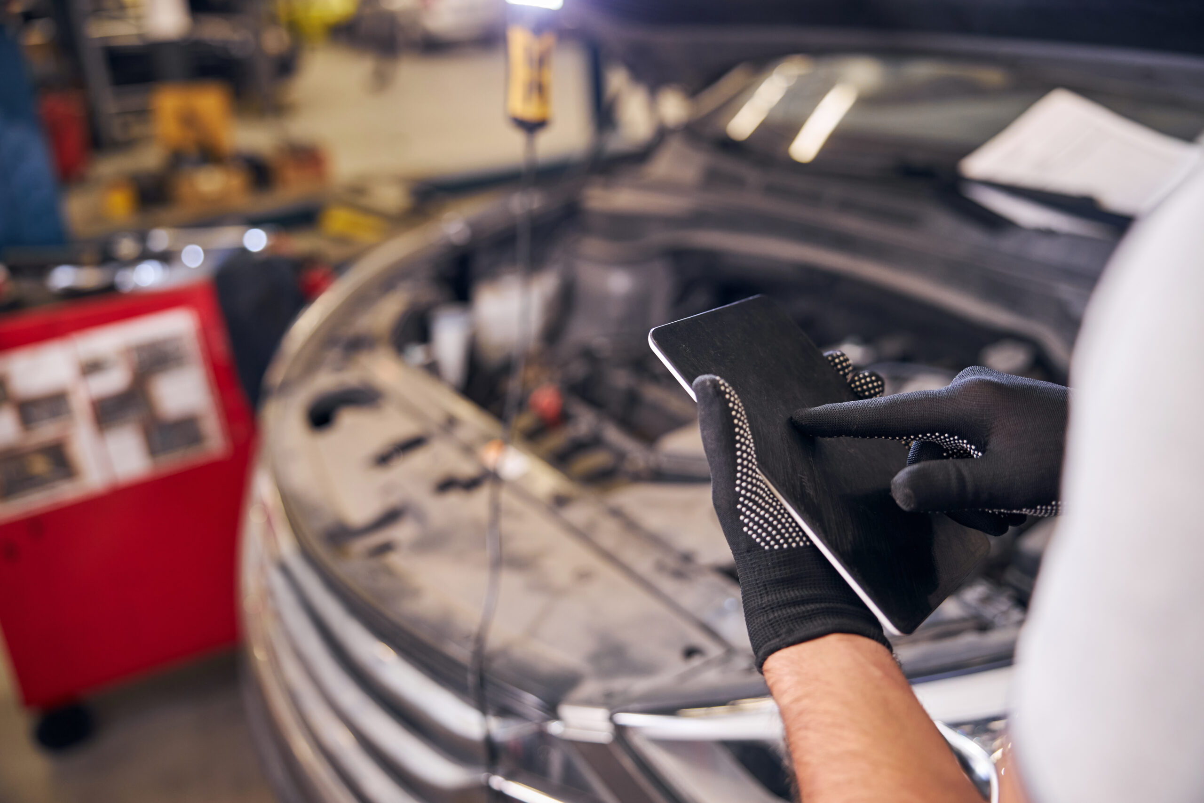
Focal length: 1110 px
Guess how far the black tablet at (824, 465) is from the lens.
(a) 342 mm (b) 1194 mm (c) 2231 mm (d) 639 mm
d
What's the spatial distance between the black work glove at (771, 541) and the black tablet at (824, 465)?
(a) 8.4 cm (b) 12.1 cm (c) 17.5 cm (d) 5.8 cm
d
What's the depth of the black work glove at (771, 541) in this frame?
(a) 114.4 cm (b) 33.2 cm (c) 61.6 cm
c
